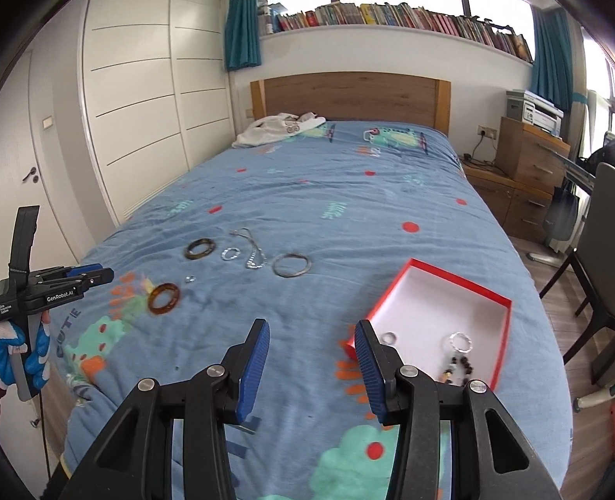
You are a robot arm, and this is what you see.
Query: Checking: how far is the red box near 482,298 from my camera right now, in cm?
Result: 31.7
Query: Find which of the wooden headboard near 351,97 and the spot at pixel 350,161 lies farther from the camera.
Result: wooden headboard near 351,97
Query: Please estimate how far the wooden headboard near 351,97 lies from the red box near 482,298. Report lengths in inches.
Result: 66.7
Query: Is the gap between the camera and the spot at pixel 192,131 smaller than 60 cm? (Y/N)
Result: N
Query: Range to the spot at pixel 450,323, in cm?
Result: 31.4
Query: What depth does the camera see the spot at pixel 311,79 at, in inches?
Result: 59.4
